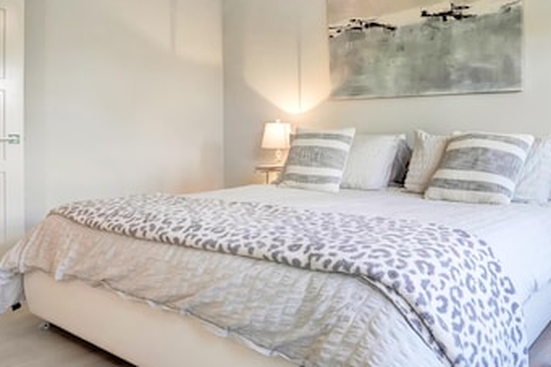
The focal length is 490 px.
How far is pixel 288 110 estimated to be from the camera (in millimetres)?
4306

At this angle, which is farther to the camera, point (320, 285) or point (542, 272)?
point (542, 272)

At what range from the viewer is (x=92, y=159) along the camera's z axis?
12.9 feet

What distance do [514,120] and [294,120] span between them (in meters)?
1.81

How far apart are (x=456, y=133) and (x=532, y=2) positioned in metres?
0.96

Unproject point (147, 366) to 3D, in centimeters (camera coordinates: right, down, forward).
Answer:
(-47, 67, 192)

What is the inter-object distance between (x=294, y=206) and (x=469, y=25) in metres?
1.87

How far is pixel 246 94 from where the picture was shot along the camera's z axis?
462 centimetres

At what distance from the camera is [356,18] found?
3.77 m

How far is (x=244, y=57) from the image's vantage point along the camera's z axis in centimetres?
460

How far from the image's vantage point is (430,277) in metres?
1.34

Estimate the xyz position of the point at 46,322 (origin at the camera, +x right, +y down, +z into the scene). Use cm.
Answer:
(-112, 67, 252)

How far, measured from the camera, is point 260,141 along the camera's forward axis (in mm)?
4532

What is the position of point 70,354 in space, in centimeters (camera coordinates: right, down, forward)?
(-87, 72, 222)

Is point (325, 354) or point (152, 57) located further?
point (152, 57)

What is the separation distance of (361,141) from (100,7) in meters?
2.32

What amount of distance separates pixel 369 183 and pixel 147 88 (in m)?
2.16

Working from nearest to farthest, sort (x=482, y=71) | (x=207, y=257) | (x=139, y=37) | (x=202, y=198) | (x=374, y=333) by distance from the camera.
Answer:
(x=374, y=333) → (x=207, y=257) → (x=202, y=198) → (x=482, y=71) → (x=139, y=37)

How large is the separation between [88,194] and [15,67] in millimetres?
1096

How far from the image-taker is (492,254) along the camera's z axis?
5.35 ft

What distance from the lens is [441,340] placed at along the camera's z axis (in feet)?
4.12

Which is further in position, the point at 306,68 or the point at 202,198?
the point at 306,68

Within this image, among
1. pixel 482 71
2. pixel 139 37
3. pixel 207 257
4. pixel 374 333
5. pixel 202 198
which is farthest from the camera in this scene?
pixel 139 37
